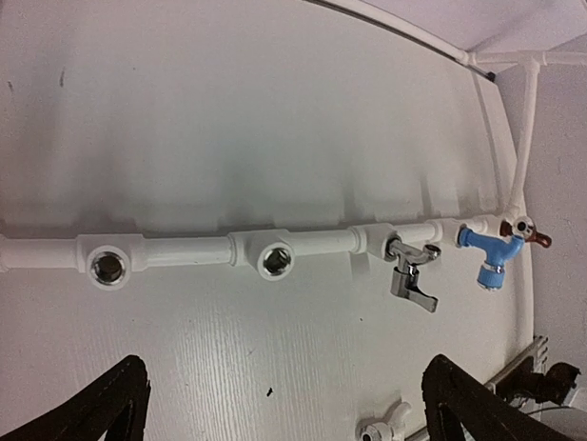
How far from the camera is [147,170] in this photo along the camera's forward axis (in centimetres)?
30.2

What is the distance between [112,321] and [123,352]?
0.107 ft

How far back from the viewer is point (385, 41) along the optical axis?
51.2cm

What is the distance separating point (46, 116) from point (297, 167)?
0.293m

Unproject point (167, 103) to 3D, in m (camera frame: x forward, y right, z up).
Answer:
(0.319, -0.137, 0.127)

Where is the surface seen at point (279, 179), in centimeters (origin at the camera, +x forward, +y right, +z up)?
(37.1, -1.6, 4.7)

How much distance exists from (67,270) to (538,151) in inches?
38.69

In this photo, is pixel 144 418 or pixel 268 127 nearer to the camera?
pixel 144 418

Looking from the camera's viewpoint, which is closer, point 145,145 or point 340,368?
point 145,145

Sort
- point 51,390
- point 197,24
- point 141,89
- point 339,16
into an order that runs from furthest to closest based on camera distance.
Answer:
point 339,16
point 197,24
point 141,89
point 51,390

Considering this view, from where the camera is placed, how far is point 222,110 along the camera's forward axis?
0.348 m

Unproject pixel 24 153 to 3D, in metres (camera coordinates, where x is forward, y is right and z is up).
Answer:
(0.240, -0.268, 0.064)

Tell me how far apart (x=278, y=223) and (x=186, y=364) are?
182 mm

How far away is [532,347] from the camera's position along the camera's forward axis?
637mm

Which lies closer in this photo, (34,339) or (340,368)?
(34,339)

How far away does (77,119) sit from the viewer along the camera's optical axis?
0.887ft

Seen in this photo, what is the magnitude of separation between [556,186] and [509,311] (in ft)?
1.138

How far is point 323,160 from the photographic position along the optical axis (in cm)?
40.4

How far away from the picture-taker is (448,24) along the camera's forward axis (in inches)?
21.68

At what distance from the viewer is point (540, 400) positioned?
0.475 meters

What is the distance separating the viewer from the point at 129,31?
303 millimetres

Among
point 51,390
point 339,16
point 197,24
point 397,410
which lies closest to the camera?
point 51,390

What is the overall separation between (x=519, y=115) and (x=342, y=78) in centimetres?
62.3
